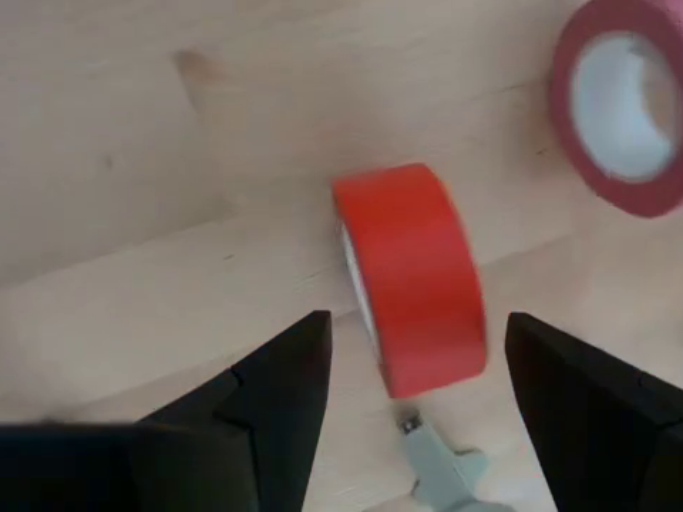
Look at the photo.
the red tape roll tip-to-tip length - 0.05 meters.
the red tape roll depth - 0.10 meters.
